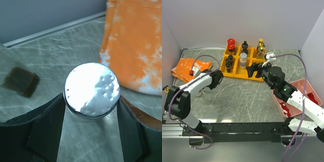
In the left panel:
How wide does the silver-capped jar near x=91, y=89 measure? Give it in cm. 5.6 cm.
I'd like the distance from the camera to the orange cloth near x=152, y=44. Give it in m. 0.297 m.
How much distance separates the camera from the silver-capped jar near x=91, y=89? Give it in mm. 131 mm.
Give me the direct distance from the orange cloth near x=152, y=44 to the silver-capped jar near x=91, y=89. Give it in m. 0.231 m.
